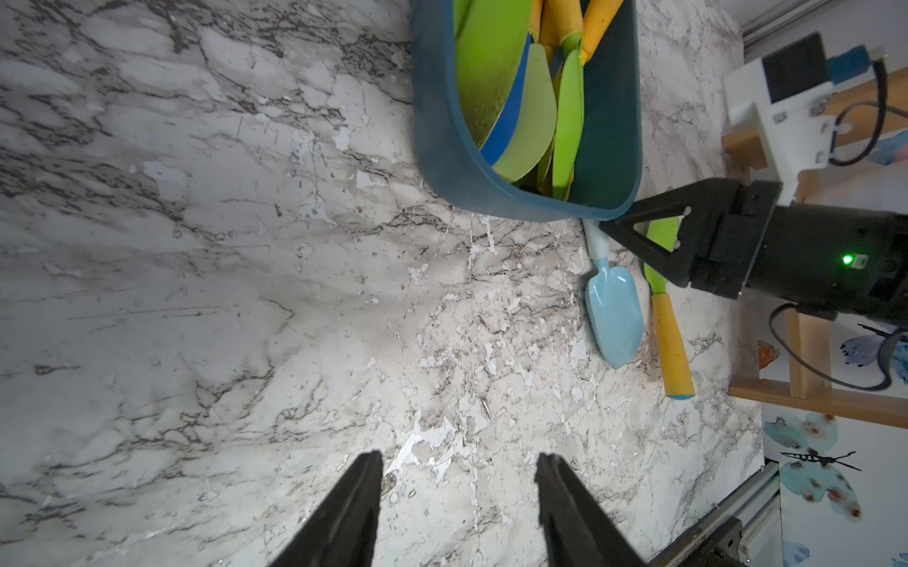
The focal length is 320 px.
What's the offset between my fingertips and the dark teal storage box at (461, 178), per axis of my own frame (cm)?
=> Right: 0.2 centimeters, up: 6.1 centimeters and forward: 11.5 centimeters.
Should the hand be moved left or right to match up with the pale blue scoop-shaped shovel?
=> Right.
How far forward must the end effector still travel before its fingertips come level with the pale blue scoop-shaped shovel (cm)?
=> 19.9 centimeters.
